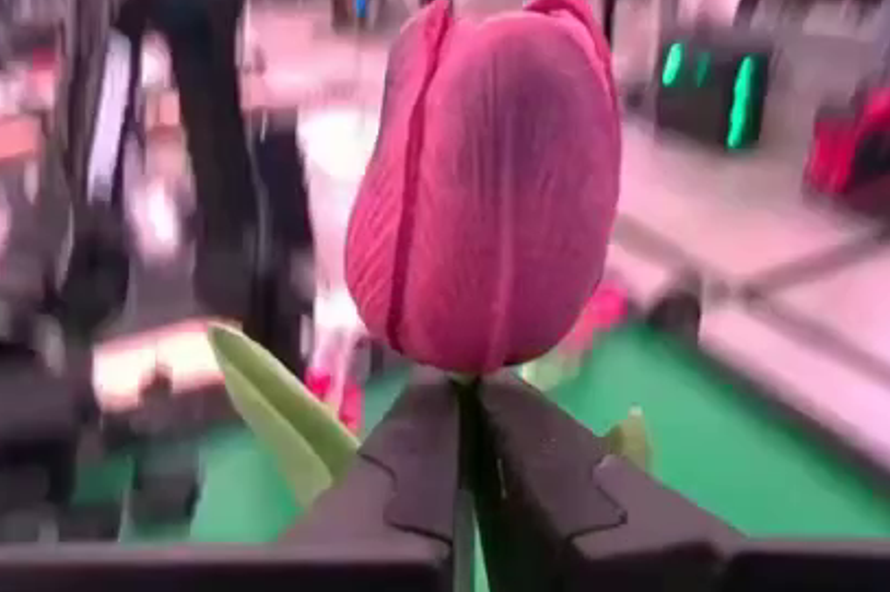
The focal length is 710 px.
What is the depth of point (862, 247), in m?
2.41
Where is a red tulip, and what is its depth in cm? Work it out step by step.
Location: (482, 219)
Edge pixels: (450, 370), (526, 7)
Size in the image = √((526 - 450)² + (370 - 7)²) = 371 px
Real size ≈ 4.8 cm
Distance = focal length · real size / size in the image = 710 · 4.8 / 371 = 9.2 cm
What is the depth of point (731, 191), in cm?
290.2
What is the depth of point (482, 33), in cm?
8.8
